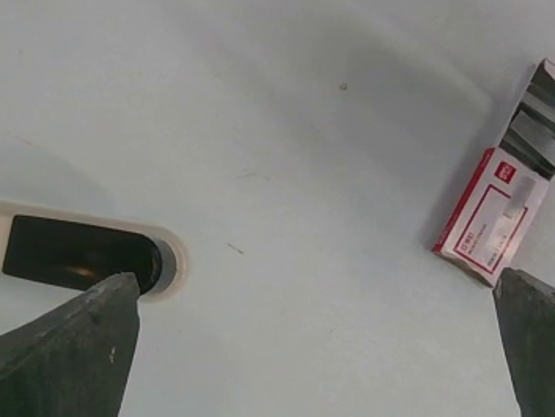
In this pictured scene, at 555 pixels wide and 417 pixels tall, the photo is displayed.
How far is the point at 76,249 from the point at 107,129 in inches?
3.20

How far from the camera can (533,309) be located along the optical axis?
12.2cm

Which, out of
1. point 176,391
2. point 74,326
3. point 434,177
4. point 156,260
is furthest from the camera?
point 434,177

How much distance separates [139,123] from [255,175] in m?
0.064

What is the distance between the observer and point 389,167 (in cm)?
33.2

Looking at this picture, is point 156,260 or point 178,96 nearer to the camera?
point 156,260

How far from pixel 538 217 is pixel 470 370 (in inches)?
3.73

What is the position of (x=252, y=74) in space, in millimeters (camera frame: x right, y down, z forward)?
(-13, -70, 325)

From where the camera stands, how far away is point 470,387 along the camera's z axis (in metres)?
0.327

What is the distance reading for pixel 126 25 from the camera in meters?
0.318

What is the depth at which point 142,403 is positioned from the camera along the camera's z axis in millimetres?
305

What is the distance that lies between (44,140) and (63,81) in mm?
31

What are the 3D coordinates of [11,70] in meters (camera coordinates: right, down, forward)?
(-0.129, -0.067, 0.310)

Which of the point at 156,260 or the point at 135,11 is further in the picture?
the point at 135,11

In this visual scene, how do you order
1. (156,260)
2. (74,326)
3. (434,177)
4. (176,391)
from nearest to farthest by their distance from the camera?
(74,326) < (156,260) < (176,391) < (434,177)

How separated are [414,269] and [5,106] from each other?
223 mm

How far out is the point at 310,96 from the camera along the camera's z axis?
329mm

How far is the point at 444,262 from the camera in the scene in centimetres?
33.1

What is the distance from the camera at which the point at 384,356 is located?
0.323m

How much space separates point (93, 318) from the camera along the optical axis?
12.2 cm

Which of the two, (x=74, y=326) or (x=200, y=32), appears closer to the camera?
(x=74, y=326)

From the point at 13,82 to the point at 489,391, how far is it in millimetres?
294

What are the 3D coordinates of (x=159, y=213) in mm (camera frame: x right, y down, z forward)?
(-59, 2, 314)
